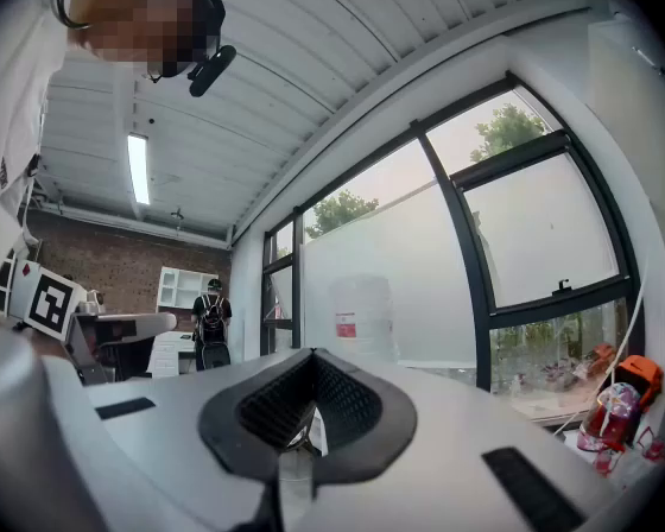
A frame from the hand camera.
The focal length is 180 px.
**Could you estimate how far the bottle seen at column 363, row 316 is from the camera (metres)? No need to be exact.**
0.7

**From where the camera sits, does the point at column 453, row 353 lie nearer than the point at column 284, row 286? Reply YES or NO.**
YES

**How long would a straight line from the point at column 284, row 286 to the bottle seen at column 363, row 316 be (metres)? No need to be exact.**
1.9

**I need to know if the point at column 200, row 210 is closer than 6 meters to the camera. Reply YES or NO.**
YES

